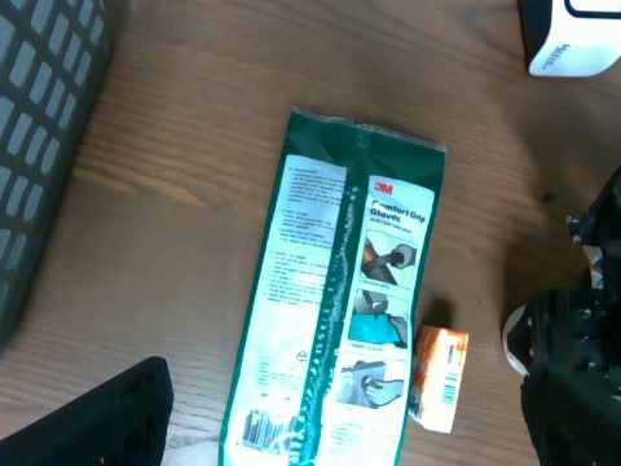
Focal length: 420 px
**If only the right half of the picture were kept, would the small orange box at 440,354 be cropped out?**
No.

**Would a gripper nudging the small orange box at 440,354 straight to the image's vertical midline push it right or left?**
Left.

